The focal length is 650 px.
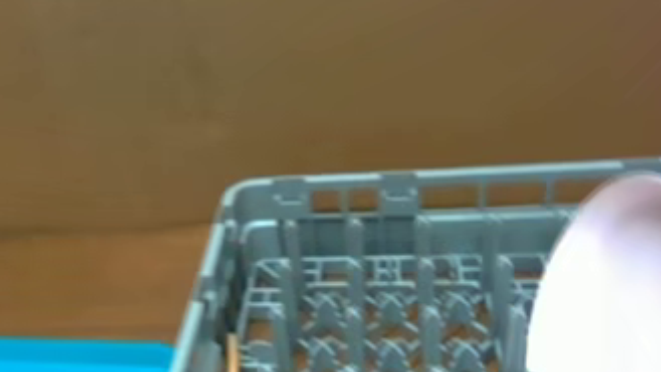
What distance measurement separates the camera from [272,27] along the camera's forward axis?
59.7cm

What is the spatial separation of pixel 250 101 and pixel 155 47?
104mm

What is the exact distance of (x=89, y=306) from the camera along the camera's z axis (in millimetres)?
607

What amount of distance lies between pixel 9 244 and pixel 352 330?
17.24 inches

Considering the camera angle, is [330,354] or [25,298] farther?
[25,298]

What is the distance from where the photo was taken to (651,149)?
66.2 cm

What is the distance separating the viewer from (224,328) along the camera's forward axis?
501 mm

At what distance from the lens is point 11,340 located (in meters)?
0.545

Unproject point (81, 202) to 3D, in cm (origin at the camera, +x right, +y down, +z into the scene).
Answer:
(-27.9, 1.8, 69.7)

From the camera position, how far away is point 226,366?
0.485m

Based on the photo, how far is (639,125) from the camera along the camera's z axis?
650mm

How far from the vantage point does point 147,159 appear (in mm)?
668

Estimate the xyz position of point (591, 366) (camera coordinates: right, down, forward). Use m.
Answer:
(0.153, 0.108, 0.414)

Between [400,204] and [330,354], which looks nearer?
[330,354]

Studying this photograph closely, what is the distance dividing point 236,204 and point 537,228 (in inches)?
9.93

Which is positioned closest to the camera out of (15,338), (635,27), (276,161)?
(15,338)

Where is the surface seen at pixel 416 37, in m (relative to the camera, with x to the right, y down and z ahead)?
(0.073, -0.131, 0.604)

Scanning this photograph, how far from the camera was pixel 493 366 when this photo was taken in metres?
0.506

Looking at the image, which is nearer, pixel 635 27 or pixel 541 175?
pixel 541 175

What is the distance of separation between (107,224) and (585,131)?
498mm

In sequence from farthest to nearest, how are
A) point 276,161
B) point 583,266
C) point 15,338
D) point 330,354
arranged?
1. point 276,161
2. point 15,338
3. point 330,354
4. point 583,266

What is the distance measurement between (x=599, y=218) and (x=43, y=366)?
1.470 feet

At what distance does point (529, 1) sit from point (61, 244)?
0.530 metres
